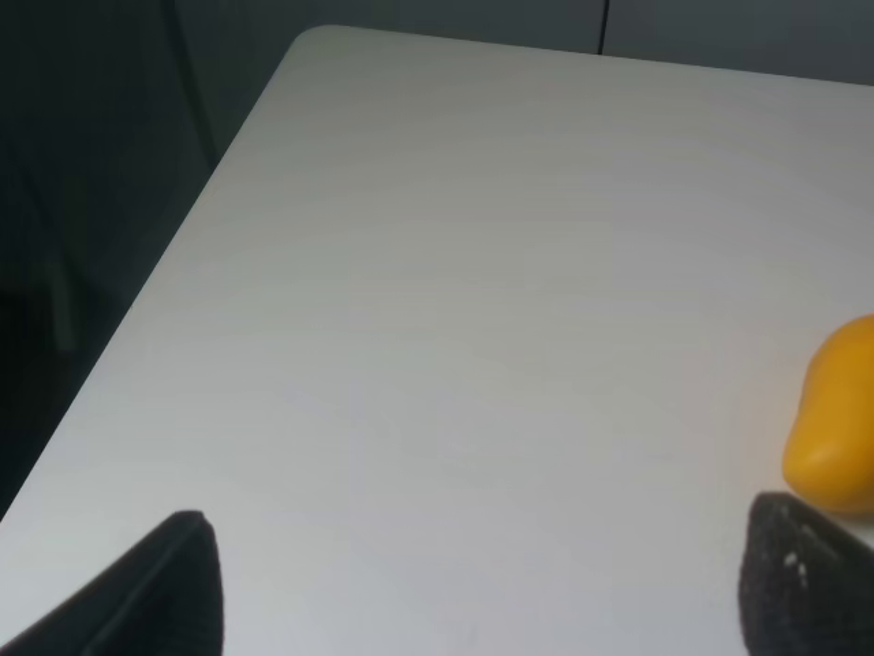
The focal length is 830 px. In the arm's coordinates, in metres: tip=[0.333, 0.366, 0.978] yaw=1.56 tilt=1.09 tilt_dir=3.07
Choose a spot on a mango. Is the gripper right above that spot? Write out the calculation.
Mango: at (833, 425)
Going straight down, the gripper lands: below the image
Offset right in the image ≈ 0.172 m
Offset up in the image ≈ 0.128 m
Image right, in the arm's axes = (cos(yaw), sin(yaw)) = (cos(1.56), sin(1.56)) = (0.011, 1.000)
Image up, in the arm's axes = (-sin(yaw), cos(yaw)) = (-1.000, 0.011)
Move = offset right × image right + offset up × image up = 0.172 × (0.011, 1.000) + 0.128 × (-1.000, 0.011) = (-0.126, 0.173) m
Target = tip + move = (0.333, 0.366) + (-0.126, 0.173) = (0.207, 0.539) m
Distance to move = √((-0.126)² + 0.173²) = 0.214 m
Lined up (within 0.02 m)? 0.214 ≥ 0.02, so no
